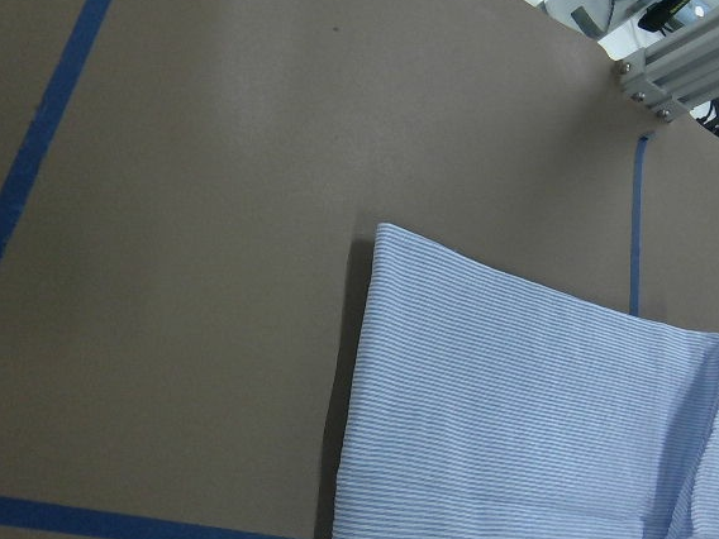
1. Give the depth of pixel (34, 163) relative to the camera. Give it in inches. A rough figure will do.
The z-distance from the camera to pixel (34, 163) is 10 inches.
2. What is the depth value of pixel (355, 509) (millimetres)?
Measured from the camera, pixel (355, 509) is 289 millimetres away.
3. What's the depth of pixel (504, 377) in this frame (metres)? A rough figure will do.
The depth of pixel (504, 377) is 0.36 metres.
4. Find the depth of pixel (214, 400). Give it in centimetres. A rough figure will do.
In camera coordinates, pixel (214, 400) has a depth of 27 centimetres.
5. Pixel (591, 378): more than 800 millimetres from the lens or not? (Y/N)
N
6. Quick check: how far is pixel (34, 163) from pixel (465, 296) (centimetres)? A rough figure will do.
The real-world distance between pixel (34, 163) and pixel (465, 296) is approximately 24 centimetres.
